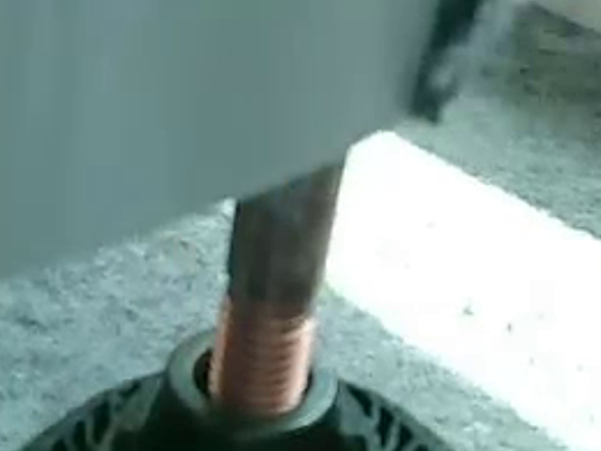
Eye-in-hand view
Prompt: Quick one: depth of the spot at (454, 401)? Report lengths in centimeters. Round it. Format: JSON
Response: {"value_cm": 28}

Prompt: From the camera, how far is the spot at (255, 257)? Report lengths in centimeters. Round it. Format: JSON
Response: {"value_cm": 10}

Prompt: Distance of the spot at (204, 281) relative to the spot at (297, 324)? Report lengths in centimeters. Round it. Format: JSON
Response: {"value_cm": 21}

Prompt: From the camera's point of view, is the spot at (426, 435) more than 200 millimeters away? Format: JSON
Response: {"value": false}

